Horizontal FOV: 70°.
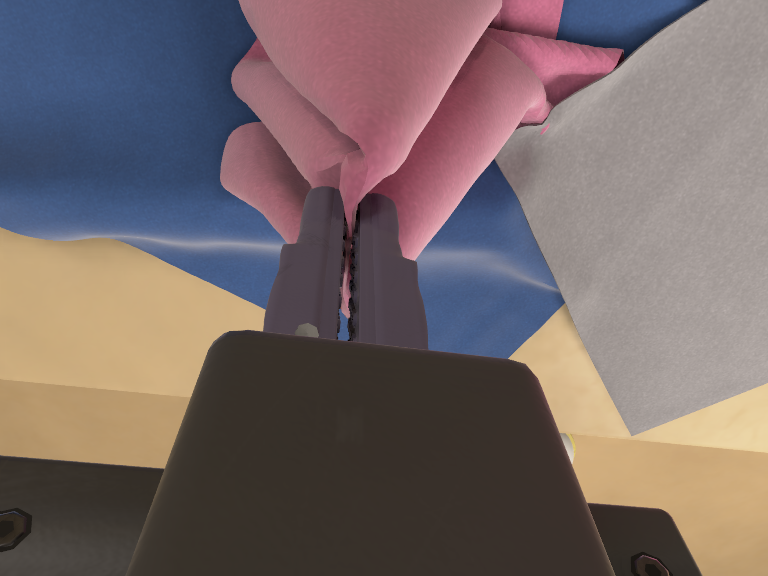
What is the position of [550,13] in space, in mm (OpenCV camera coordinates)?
(95, -157, 313)

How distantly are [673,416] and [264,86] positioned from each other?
460mm

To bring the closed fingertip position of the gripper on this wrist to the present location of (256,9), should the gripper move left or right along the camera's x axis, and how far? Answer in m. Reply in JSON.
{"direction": "left", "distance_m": 0.042}

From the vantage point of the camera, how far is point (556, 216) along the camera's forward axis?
0.37m

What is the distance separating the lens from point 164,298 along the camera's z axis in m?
0.41

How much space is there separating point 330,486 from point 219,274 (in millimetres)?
385

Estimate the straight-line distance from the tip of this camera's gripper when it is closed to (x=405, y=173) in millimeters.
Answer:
37

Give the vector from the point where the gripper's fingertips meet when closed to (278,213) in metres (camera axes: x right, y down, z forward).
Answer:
(-0.030, -0.007, 0.044)

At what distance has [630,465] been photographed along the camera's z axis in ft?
5.47

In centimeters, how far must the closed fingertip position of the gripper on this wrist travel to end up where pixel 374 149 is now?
3.2

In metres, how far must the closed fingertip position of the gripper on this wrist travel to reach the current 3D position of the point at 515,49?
0.20

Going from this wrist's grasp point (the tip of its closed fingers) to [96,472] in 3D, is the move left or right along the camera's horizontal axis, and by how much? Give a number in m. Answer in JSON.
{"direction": "left", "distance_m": 0.021}

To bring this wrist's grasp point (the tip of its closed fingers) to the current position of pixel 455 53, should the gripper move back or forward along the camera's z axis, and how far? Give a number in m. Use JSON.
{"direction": "forward", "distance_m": 0.037}

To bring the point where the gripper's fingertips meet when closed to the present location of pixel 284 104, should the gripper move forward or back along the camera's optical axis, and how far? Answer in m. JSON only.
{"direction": "forward", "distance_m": 0.045}

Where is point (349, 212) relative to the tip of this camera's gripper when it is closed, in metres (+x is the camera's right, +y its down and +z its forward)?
(0.002, 0.003, -0.025)

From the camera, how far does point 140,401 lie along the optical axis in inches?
57.23

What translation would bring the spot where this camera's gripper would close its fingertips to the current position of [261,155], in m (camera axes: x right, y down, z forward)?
(-0.048, -0.041, 0.096)

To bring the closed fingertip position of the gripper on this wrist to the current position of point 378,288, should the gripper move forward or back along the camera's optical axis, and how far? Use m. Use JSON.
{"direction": "back", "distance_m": 0.049}

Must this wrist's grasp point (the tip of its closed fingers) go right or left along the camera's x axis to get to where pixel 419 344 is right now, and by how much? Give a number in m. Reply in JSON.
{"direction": "right", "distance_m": 0.017}

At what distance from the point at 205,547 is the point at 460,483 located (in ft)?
0.06
